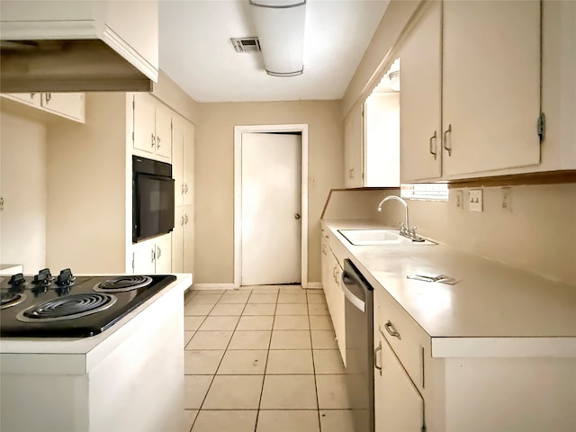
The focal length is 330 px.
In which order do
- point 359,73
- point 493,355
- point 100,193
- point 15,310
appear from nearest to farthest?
1. point 493,355
2. point 15,310
3. point 100,193
4. point 359,73

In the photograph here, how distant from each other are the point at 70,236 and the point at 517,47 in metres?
2.97

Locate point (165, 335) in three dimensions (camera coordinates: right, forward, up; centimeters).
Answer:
(-46, 123, -45)

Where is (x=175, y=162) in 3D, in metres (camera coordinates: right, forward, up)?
(-1.26, 3.65, 0.60)

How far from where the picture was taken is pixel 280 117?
4281 millimetres

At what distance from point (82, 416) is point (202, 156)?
3870mm

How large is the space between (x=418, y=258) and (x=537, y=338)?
88cm

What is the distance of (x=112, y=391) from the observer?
2.78 ft

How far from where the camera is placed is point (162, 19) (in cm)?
230

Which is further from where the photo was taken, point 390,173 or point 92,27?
point 390,173

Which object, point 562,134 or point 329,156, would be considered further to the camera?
point 329,156

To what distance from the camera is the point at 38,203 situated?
2518mm

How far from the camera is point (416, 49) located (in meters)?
1.68

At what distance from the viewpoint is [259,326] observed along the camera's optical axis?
310 centimetres

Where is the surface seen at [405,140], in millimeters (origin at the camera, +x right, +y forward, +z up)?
(668, 1863, 428)

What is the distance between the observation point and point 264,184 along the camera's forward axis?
4.45 m

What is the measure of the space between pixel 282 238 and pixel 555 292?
11.7ft

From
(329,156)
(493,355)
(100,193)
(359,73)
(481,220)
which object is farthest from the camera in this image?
(329,156)

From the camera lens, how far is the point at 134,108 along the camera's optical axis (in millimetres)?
2742

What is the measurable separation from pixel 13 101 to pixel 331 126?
3.23m

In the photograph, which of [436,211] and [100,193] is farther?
[100,193]

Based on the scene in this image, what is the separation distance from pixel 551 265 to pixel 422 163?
684mm

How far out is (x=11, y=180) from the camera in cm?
225
